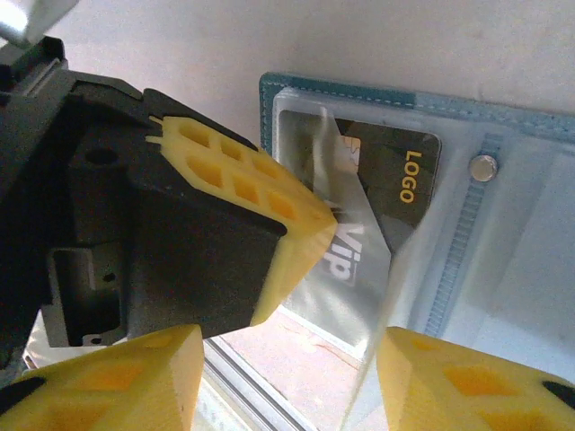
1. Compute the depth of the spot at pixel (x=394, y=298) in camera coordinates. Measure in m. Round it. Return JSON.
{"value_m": 0.12}
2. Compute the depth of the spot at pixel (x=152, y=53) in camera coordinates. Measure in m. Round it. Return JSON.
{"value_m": 0.18}
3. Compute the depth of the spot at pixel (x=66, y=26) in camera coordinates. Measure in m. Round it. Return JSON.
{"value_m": 0.23}
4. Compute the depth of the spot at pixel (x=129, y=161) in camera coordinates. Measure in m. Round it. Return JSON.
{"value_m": 0.07}
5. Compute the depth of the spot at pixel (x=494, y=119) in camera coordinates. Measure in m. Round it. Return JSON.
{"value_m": 0.09}
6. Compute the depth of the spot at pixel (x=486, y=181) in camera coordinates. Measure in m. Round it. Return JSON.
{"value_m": 0.09}
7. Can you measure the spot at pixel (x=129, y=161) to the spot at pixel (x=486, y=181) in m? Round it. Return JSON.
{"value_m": 0.09}
